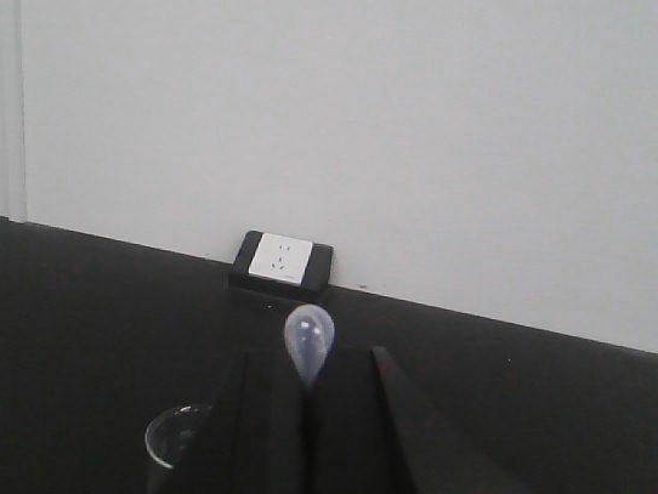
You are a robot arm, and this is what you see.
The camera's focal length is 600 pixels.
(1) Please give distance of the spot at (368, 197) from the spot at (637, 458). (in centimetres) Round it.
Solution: 48 centimetres
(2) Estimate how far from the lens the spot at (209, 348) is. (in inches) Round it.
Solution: 29 inches
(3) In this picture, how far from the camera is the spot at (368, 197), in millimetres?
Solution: 928 millimetres
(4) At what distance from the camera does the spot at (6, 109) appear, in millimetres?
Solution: 993 millimetres
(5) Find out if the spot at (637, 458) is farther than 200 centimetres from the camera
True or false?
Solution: False
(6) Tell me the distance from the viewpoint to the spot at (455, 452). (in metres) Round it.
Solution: 0.08 metres
